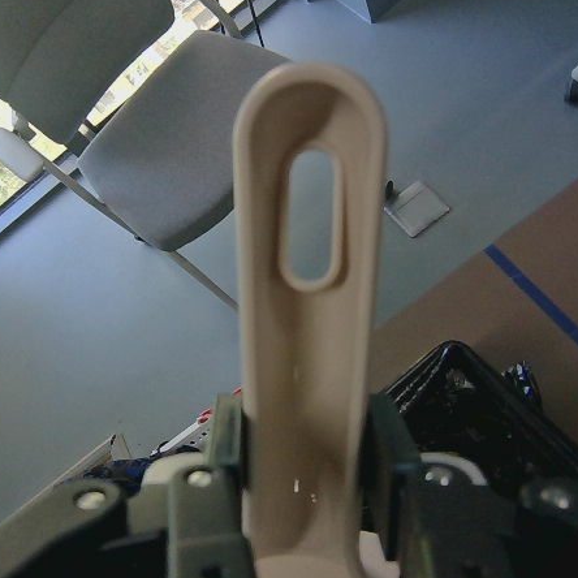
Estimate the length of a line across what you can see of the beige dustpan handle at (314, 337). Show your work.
Real size ≈ 2.8 cm
Edge pixels: (242, 337), (367, 337)
Size in pixels = 367 - 242 = 125 px
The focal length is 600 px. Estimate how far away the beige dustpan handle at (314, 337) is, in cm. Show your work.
Distance = focal length · real size / size in pixels = 600 · 2.8 / 125 = 13.4 cm
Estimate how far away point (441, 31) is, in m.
1.704
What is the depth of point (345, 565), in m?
0.153
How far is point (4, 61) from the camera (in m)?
1.230
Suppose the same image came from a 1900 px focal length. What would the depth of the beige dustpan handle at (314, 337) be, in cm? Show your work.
Distance = focal length · real size / size in pixels = 1900 · 2.8 / 125 = 42.6 cm
